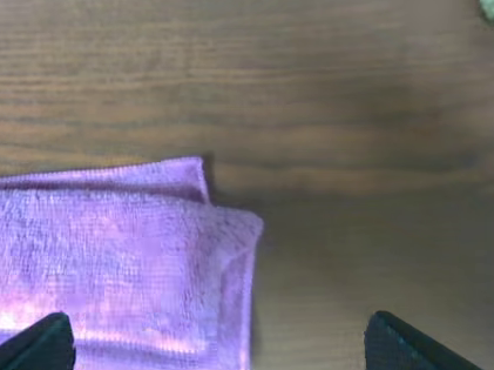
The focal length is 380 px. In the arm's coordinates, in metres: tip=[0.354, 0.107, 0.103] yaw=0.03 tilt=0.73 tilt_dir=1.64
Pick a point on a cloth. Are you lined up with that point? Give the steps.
Cloth: at (101, 244)
Where the gripper would land if it went straight down: (222, 331)
Gap right in the picture ~ -0.065 m
Gap up in the picture ~ 0.044 m
Picture right, in the arm's axes = (cos(yaw), sin(yaw)) = (cos(0.03), sin(0.03)) = (1.000, 0.030)
Picture up, in the arm's axes = (-sin(yaw), cos(yaw)) = (-0.030, 1.000)
Move = gap right * picture right + gap up * picture up = -0.065 * (1.000, 0.030) + 0.044 * (-0.030, 1.000) = (-0.066, 0.042) m
New position = tip + move = (0.354, 0.107) + (-0.066, 0.042) = (0.288, 0.149) m
Length of the move = sqrt((-0.066)**2 + 0.042**2) = 0.078 m
Lined up (within 0.02 m)? 0.078 >= 0.02, so no
